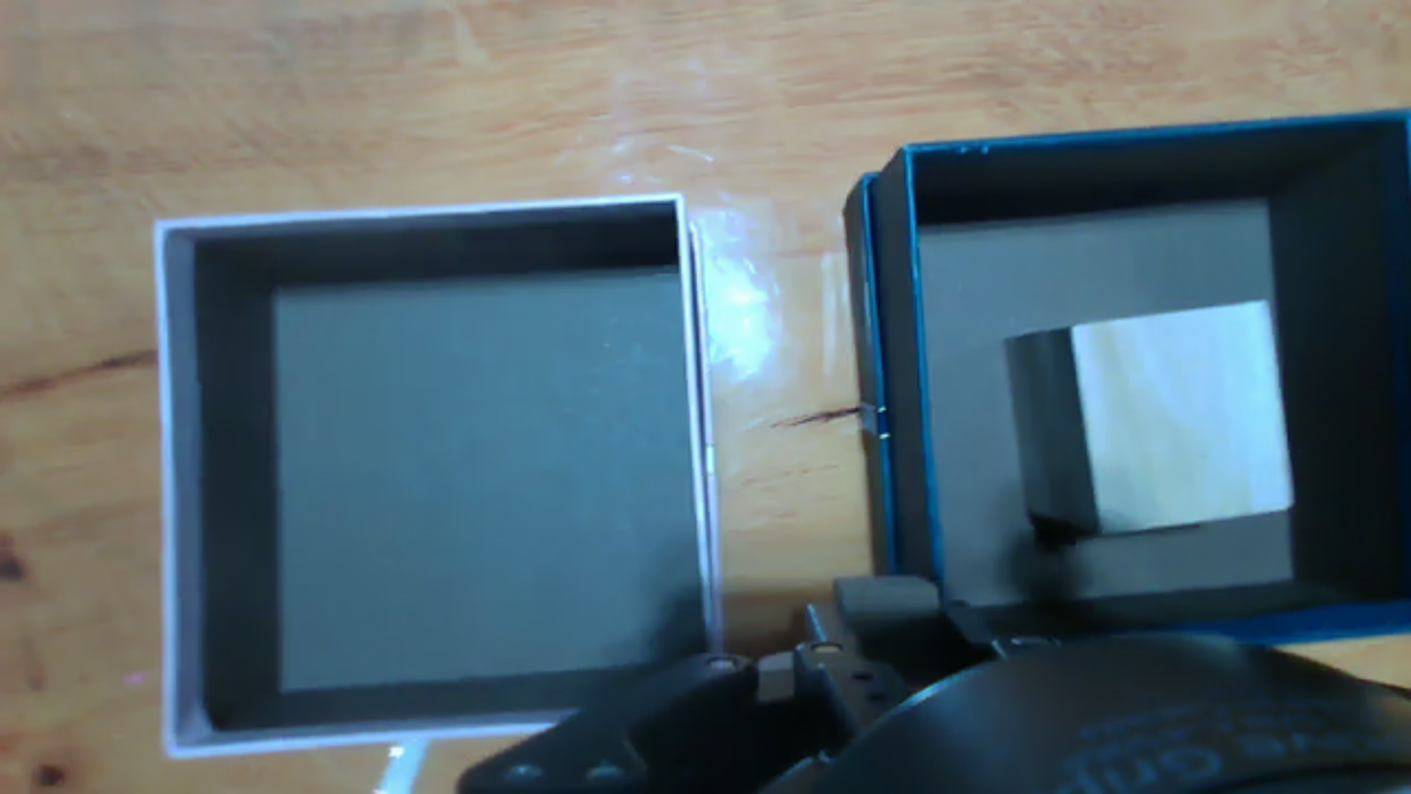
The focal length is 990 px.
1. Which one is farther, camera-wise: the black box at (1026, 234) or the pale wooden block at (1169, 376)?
black box
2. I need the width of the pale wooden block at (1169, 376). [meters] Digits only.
0.077
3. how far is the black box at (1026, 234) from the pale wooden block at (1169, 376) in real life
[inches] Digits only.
3.4
